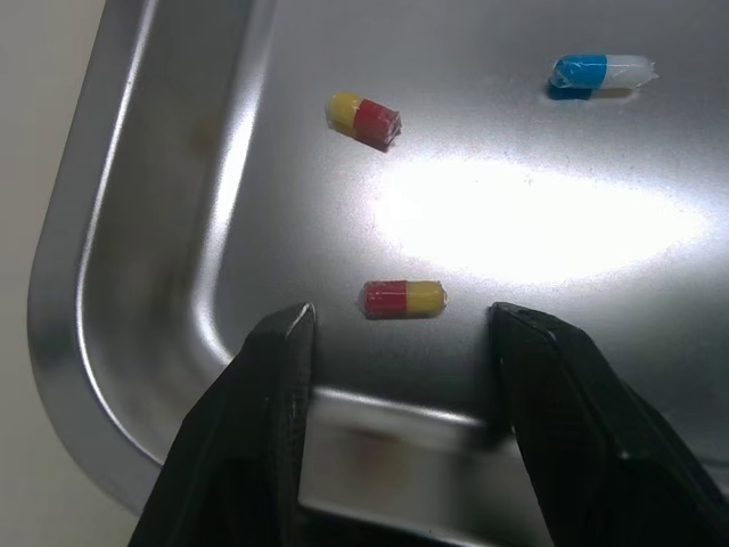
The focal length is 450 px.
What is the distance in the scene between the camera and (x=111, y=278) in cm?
9.1

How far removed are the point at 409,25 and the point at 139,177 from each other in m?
0.078

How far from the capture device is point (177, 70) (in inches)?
4.04

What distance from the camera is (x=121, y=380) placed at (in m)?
0.088

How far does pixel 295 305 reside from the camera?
10.3 cm

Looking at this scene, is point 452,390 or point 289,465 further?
point 452,390

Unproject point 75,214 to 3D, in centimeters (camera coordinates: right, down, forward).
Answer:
(-5.7, -1.2, 8.8)

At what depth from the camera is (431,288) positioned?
3.96 inches

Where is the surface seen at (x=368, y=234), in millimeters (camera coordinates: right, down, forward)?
(1, -9, 108)

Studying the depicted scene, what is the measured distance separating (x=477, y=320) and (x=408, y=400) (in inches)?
0.94

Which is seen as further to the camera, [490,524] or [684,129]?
[684,129]

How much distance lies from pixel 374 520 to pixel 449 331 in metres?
0.043

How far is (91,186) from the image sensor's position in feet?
0.292

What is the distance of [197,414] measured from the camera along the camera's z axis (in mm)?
70

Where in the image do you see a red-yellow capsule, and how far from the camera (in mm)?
(404, 296), 100 mm

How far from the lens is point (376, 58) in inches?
4.57

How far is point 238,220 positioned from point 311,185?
0.065 feet
